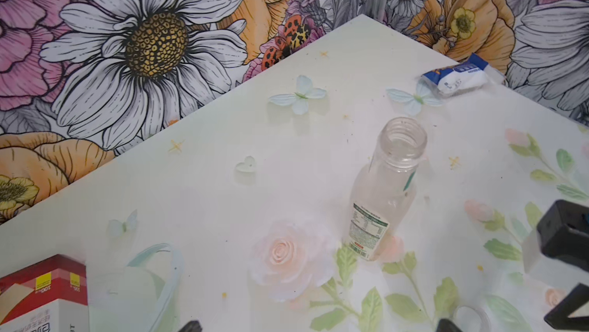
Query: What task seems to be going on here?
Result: Possibly handling items on a table
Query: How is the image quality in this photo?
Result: Soft and slightly hazy, with even lighting
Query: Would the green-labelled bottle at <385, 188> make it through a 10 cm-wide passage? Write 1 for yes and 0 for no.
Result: 1
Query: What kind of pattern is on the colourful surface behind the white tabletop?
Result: It has a pattern of large flowers, including white daisy-like blooms and orange and pink ones.
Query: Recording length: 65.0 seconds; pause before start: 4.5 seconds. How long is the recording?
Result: The recording is 65.0 seconds long.
